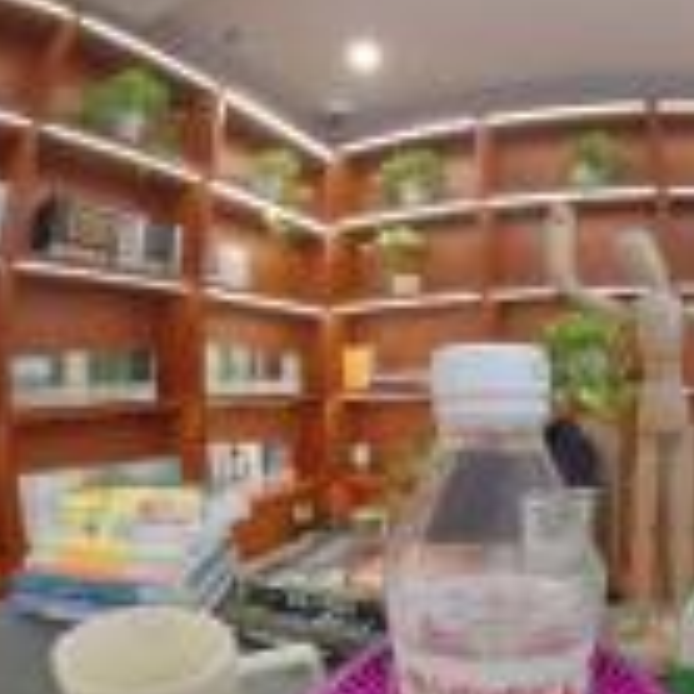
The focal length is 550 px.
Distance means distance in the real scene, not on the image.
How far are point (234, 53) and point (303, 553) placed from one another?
224.2 centimetres

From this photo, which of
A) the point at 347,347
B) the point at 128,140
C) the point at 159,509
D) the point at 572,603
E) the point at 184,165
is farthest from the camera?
the point at 347,347

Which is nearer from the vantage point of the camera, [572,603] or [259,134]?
[572,603]

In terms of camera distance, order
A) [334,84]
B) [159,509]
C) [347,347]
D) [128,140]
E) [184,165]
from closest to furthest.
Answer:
[159,509]
[128,140]
[184,165]
[334,84]
[347,347]

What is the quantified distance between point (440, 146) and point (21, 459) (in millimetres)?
2283

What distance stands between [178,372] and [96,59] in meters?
1.293

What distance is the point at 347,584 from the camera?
44.9 centimetres

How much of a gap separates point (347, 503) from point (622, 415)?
1.426 m

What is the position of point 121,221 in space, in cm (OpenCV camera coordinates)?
(-80.4, -44.7, 175.8)

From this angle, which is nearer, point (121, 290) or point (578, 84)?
point (121, 290)

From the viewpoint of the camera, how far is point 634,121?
2112 millimetres

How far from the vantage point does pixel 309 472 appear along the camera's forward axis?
2.765 m

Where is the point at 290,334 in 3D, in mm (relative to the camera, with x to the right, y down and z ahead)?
(-281, -67, 2699)

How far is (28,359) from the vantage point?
1.455m

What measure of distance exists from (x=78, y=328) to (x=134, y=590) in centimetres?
150.3

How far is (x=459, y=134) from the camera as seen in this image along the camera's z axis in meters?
2.498

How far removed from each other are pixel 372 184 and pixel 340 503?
163.2 centimetres

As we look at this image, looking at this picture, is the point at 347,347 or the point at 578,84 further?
the point at 347,347

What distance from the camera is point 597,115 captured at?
7.026ft

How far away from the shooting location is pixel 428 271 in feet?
8.454

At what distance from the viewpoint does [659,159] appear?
6.428ft

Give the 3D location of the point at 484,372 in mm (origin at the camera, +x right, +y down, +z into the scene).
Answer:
(31, 5, 122)

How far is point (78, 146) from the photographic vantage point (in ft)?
5.193
